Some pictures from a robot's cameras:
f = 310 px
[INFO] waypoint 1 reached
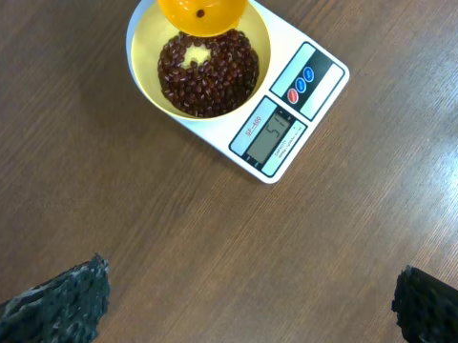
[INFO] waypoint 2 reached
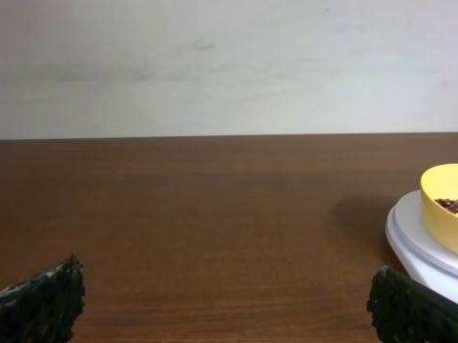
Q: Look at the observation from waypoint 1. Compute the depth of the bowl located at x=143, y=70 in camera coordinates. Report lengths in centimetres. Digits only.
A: 28.1
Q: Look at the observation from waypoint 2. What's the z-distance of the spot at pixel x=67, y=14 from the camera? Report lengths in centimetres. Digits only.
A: 52.1
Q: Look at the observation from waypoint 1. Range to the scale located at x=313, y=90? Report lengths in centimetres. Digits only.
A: 31.8
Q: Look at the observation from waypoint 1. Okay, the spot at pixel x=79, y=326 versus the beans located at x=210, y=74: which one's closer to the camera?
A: spot at pixel x=79, y=326
